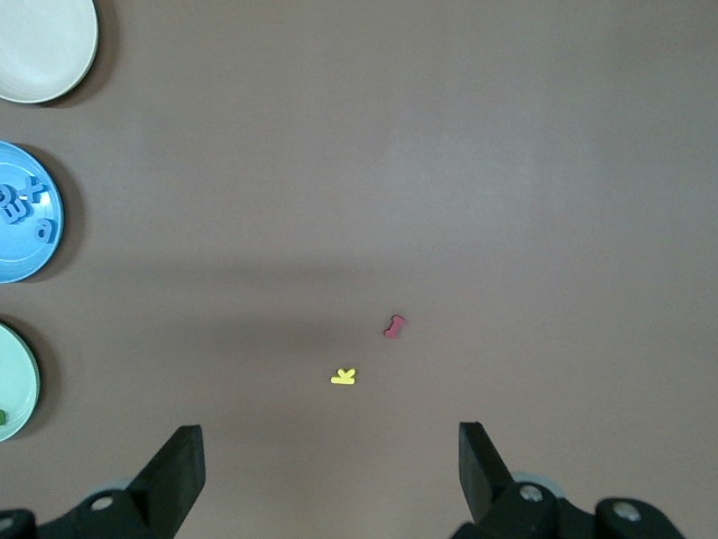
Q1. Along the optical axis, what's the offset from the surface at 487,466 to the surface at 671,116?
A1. 0.437m

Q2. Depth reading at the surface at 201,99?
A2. 0.581m

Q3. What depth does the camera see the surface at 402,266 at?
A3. 0.597m

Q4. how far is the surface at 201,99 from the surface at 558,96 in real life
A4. 0.471m

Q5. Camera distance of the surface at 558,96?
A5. 0.559m

